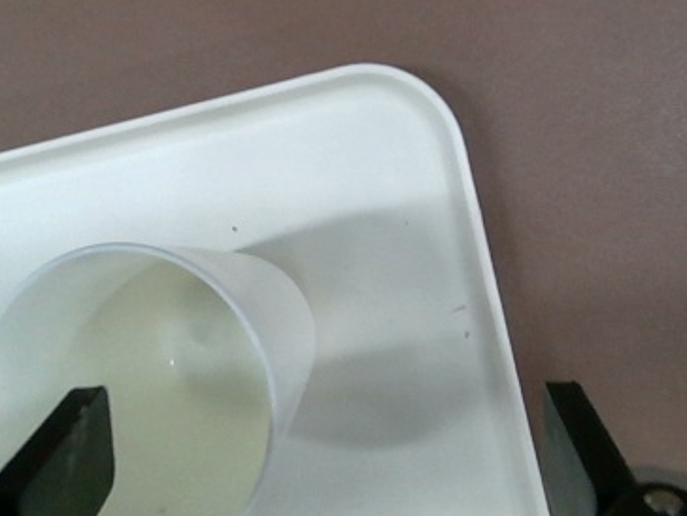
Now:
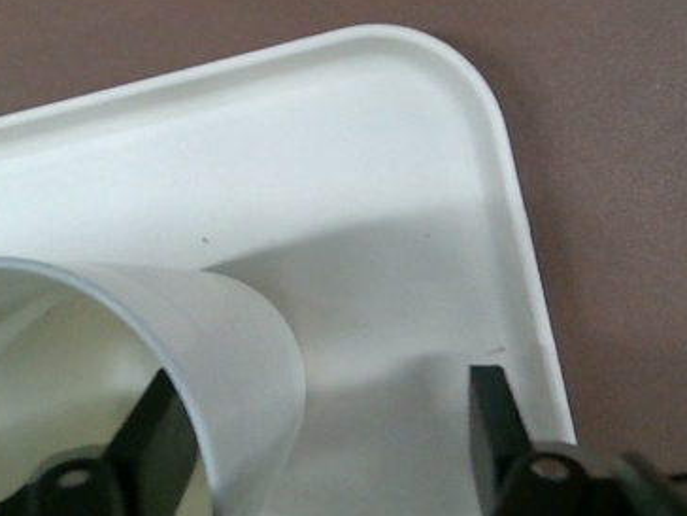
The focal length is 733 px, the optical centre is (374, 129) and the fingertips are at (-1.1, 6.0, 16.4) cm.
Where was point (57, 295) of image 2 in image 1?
[135, 271]
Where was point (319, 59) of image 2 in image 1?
[322, 89]
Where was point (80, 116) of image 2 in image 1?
[134, 134]
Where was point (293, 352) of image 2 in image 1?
[306, 313]
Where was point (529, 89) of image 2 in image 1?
[482, 110]
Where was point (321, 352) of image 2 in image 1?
[327, 312]
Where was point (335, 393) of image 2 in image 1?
[338, 342]
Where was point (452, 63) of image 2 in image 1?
[424, 93]
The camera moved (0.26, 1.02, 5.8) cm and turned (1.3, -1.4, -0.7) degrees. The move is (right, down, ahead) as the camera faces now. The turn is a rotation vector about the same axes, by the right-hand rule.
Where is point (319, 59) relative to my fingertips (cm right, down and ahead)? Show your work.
In image 1: (322, 89)
Lens distortion: small
With the camera's turn undone = (322, 89) rotated by (-1.3, 1.4, 0.7) degrees = (340, 105)
Shift in y = 105 − 59 = 46 px
Pixels from centre = 105 − 129 = -24 px
Depth = (focal length × move down − pixels from centre × move ahead) ÷ shift = (733 × 1.02 − (-24) × 5.8) ÷ 46 = (747.66 − (-139.2)) ÷ 46 = 886.86 ÷ 46 = 19.3 cm
Right of the camera = (x − centre x) × depth ÷ focal length = (319 − 374) × 19.3 ÷ 733 = -1.4 cm
Down from the camera = (y − centre y) × depth ÷ focal length = (59 − 129) × 19.3 ÷ 733 = -1.8 cm
Offset = (right, down, depth) − fingertips = (-1.4, -1.8, 19.3) − (-1.1, 6.0, 16.4) = (-0.3, -7.8, 2.9) cm
Would closing now pinch that exact spot? no
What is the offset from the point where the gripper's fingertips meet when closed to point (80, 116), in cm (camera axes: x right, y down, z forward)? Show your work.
In image 1: (134, 134)
Lens distortion: small
With the camera's turn undone = (134, 134) rotated by (-1.3, 1.4, 0.7) degrees = (153, 148)
Shift in x = 153 − 80 = 73 px
Pixels from centre = 153 − 374 = -221 px
Depth = (focal length × move right − pixels from centre × move ahead) ÷ shift = (733 × 0.26 − (-221) × 5.8) ÷ 73 = (190.58 − (-1281.8)) ÷ 73 = 1472.38 ÷ 73 = 20.2 cm
Right of the camera = (x − centre x) × depth ÷ focal length = (80 − 374) × 20.2 ÷ 733 = -8.1 cm
Down from the camera = (y − centre y) × depth ÷ focal length = (116 − 129) × 20.2 ÷ 733 = -0.4 cm
Offset = (right, down, depth) − fingertips = (-8.1, -0.4, 20.2) − (-1.1, 6.0, 16.4) = (-7.0, -6.4, 3.8) cm
Would closing now pinch that exact spot? no
